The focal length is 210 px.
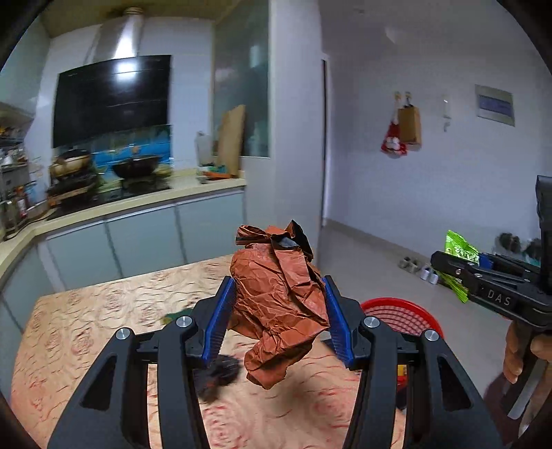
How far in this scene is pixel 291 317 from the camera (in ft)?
0.362

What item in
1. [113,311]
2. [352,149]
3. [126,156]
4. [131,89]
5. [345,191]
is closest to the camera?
[113,311]

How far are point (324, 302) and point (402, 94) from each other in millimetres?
2127

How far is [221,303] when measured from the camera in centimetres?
9.1

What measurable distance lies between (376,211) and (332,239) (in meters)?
0.559

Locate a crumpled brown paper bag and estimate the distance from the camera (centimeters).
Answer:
(279,300), 11.8 centimeters

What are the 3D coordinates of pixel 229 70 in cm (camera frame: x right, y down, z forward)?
(-28.6, -99.4, 103.7)

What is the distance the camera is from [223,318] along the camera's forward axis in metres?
0.089

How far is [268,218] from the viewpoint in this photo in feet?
3.375

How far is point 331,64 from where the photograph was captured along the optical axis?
6.074 ft

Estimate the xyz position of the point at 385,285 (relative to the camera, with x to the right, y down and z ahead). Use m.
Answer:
(0.848, 0.431, 1.444)

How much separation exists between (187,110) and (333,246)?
1.777 meters

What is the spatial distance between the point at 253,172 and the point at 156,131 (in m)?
0.828

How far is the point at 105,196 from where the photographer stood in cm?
86.4

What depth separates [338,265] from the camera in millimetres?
1745

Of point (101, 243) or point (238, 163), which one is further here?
point (238, 163)

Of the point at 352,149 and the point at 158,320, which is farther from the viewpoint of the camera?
the point at 352,149

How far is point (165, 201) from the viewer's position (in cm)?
90.6
